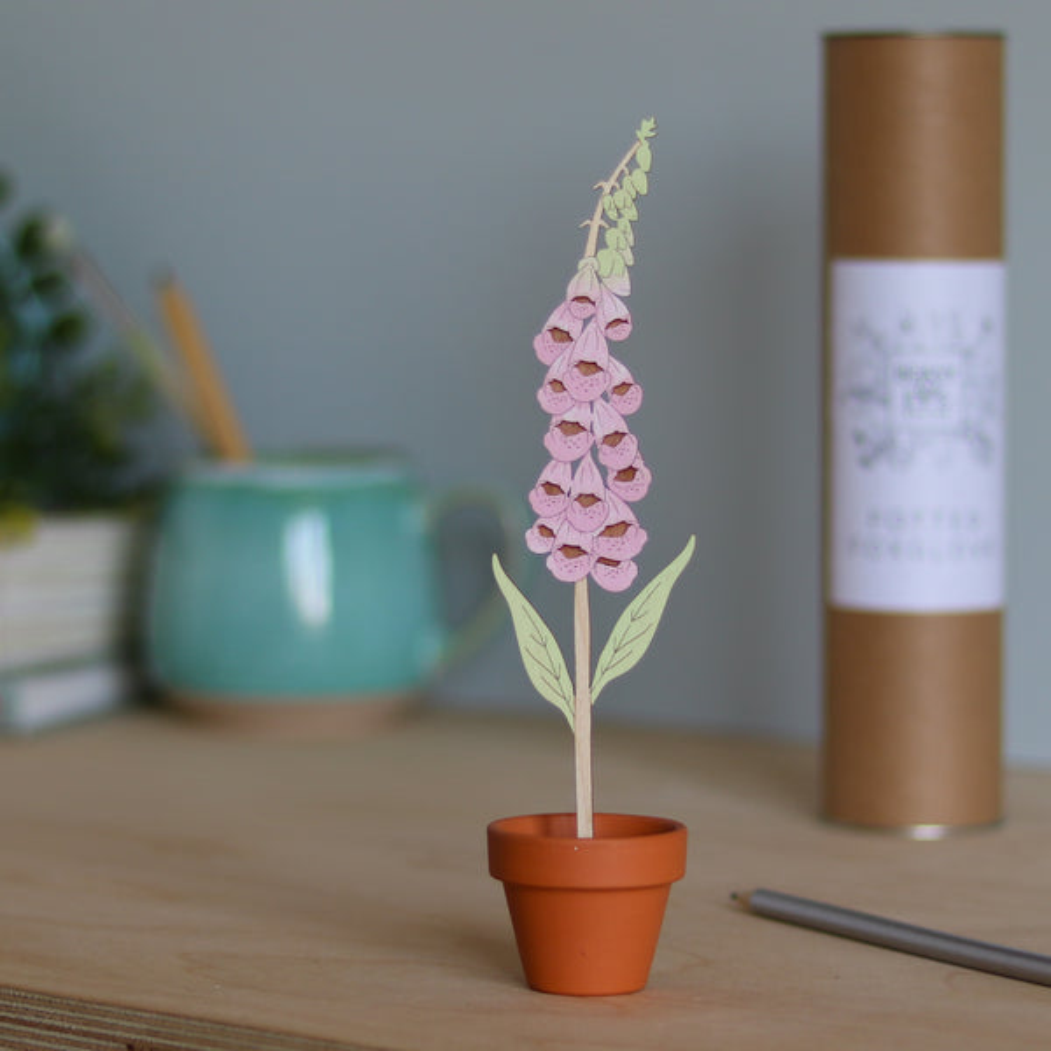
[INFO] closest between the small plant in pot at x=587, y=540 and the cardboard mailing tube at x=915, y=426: the small plant in pot
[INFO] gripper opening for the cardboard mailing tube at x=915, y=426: 5.4 centimeters
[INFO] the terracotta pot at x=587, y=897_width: 4.5 centimeters
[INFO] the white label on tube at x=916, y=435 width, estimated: 5.3 centimeters
